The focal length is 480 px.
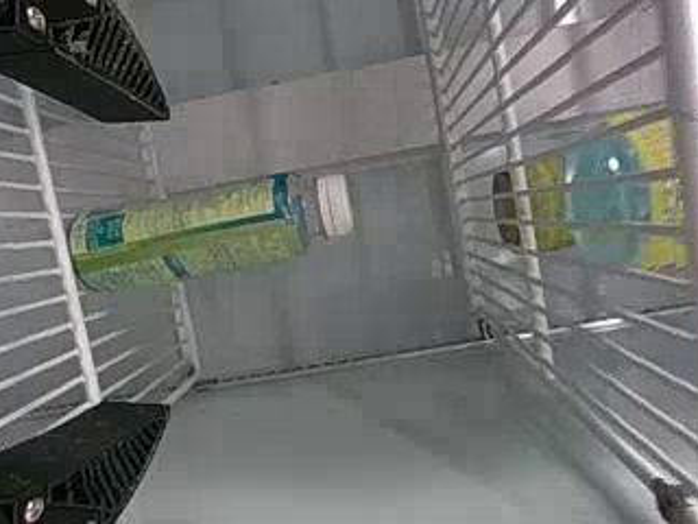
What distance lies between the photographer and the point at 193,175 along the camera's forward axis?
17.97 inches

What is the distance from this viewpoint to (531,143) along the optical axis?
456 millimetres

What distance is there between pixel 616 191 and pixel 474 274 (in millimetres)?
255

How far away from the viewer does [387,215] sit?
0.464 meters

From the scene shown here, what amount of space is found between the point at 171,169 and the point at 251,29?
0.156 metres

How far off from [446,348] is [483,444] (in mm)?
170

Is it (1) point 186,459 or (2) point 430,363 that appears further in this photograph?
(2) point 430,363

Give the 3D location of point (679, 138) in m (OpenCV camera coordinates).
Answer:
(0.086, -0.032, 0.124)

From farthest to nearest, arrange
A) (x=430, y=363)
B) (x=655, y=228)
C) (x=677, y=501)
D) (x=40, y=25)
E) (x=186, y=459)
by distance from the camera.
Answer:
(x=430, y=363) → (x=186, y=459) → (x=677, y=501) → (x=655, y=228) → (x=40, y=25)

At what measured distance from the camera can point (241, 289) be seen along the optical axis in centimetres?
47.3

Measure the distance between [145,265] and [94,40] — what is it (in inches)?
7.19

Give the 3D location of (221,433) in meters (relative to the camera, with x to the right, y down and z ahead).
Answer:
(-0.092, 0.123, 0.338)

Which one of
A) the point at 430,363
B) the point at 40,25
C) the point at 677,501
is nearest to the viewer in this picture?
the point at 40,25

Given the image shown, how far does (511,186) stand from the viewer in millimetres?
304

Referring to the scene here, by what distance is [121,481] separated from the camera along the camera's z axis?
0.139 m

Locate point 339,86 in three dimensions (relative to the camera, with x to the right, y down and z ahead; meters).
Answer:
(-0.010, -0.165, 0.443)

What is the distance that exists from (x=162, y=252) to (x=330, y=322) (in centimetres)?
21.5

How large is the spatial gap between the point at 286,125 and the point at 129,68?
0.304 metres

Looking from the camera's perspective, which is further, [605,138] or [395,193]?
[395,193]

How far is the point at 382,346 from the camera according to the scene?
469mm

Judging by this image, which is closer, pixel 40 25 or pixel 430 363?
pixel 40 25

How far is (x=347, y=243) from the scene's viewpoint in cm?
46.6

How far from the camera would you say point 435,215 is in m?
0.463
